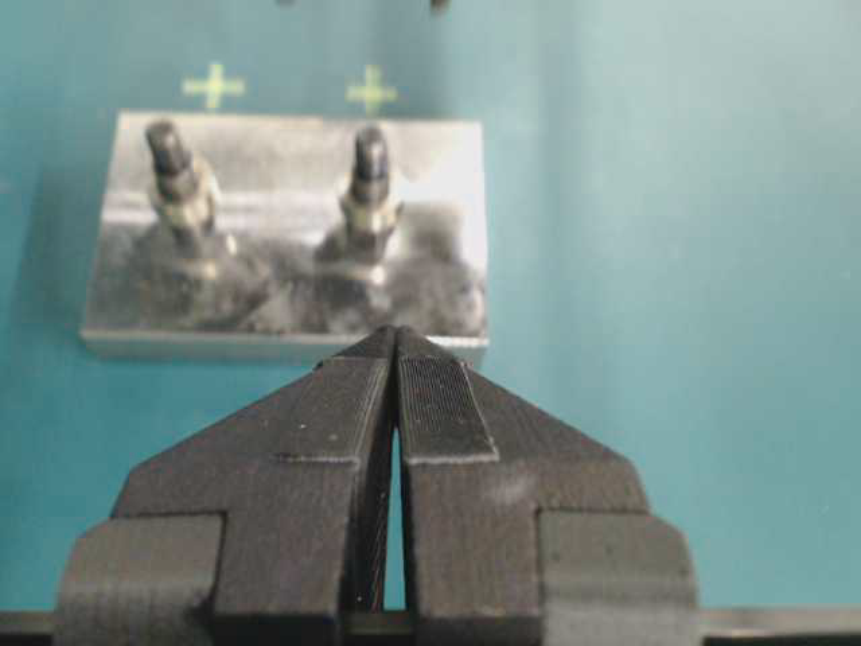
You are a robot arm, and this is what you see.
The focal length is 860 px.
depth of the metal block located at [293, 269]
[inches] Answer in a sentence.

Relative to the camera, the metal block located at [293, 269] sits at a depth of 12.8 in.

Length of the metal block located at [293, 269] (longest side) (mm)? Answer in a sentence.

A ruler laid along the metal block located at [293, 269] would read about 149 mm.

